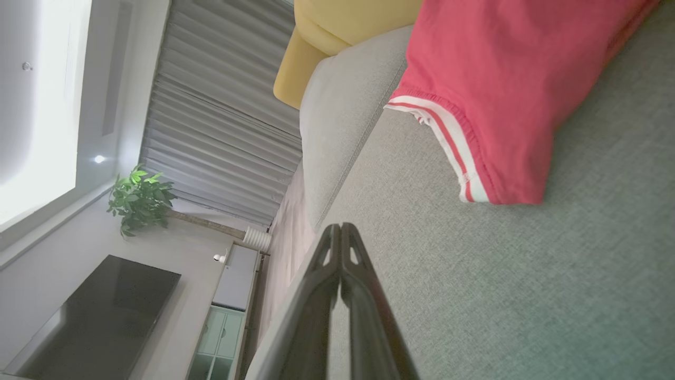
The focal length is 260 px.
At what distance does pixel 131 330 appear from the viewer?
2.112 meters

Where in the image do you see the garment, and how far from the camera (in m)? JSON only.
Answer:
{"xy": [505, 78], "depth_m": 0.130}

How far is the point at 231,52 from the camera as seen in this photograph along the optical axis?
3.144m

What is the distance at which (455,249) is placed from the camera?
0.169m

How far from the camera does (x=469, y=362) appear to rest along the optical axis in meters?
0.139

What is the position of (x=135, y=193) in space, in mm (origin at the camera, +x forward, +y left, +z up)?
(2968, 2359, 203)

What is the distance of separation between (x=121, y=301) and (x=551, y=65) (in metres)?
3.088

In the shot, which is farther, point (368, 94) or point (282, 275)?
point (282, 275)

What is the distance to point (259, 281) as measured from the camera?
10.609ft

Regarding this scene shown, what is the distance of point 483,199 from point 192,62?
13.021 feet

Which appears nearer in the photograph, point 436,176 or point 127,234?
point 436,176

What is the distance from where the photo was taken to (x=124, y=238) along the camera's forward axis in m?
2.889

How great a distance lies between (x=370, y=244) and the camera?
257 mm

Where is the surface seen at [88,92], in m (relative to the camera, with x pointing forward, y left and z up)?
(2.578, 2.593, 1.237)

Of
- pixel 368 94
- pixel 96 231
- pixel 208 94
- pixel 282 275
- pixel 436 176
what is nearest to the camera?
pixel 436 176

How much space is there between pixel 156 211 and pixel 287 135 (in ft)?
6.351

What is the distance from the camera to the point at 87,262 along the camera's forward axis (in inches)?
97.57

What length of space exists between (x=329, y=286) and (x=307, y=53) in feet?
9.312
